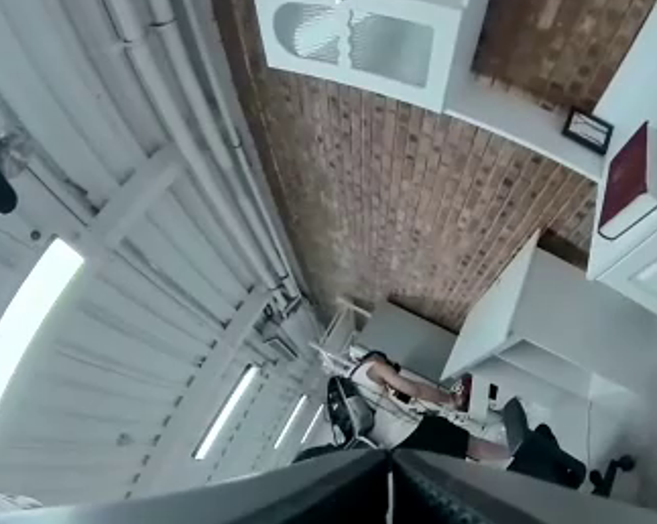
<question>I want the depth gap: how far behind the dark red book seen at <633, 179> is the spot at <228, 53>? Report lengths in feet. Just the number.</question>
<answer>3.9</answer>
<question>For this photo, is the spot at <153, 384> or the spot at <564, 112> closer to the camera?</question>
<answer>spot at <564, 112></answer>
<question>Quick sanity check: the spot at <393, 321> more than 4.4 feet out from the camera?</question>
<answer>yes</answer>
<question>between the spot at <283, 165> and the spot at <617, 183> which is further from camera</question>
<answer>spot at <283, 165></answer>
